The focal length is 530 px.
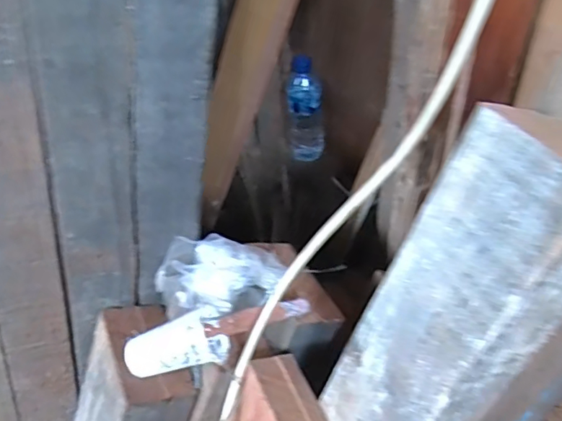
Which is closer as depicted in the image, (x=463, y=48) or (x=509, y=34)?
(x=463, y=48)

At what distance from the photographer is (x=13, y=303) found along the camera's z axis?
2.065 ft

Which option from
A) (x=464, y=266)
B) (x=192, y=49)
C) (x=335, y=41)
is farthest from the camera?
(x=335, y=41)

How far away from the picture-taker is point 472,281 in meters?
0.379

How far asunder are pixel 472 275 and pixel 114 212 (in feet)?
1.235

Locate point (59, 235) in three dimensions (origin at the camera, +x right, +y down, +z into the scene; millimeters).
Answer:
(-243, 27, 578)

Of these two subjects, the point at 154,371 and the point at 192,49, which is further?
the point at 154,371

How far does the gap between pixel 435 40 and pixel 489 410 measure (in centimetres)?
35.3

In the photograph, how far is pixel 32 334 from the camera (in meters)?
0.668

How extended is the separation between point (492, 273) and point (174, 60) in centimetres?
33.0

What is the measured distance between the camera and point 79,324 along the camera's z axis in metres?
0.665

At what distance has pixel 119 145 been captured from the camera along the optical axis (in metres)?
0.526

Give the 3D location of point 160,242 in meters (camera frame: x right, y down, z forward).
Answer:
(-0.143, 0.038, 0.622)

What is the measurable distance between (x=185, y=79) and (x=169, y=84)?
1.6 cm

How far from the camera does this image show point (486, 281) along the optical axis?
1.209ft

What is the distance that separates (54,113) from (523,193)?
1.306ft

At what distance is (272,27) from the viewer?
2.239 ft

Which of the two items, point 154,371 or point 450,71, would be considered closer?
point 450,71

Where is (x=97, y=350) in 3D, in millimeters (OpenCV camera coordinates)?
(-227, 173, 650)

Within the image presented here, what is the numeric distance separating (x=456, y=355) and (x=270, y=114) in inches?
31.29

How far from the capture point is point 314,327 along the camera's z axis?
2.020 ft

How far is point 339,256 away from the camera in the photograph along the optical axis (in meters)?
0.877

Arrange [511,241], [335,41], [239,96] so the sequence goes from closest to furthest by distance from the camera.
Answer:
[511,241] < [239,96] < [335,41]
